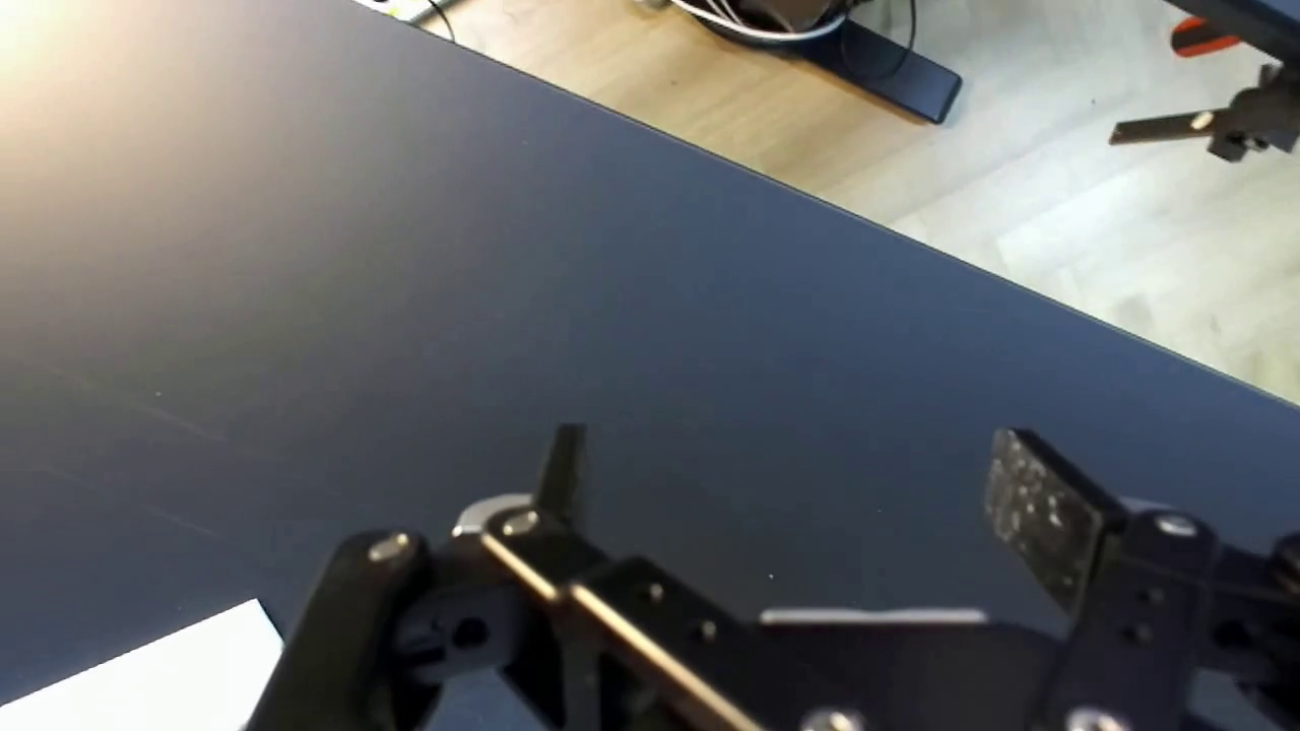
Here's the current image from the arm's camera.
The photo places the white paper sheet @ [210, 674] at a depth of 0.452m.
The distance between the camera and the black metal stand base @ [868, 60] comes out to 1.239m.
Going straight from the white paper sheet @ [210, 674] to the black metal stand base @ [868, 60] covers 1.225m.
